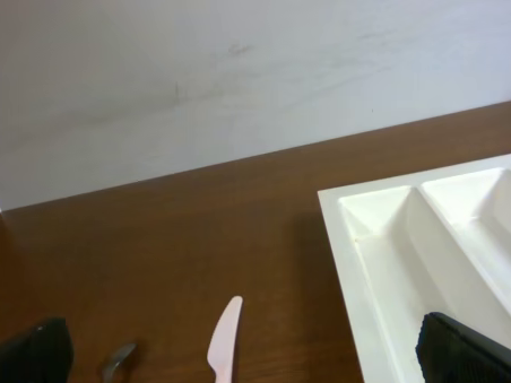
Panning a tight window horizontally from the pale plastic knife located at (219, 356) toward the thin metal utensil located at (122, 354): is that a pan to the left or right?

left

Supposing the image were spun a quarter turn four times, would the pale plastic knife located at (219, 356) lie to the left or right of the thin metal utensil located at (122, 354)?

right

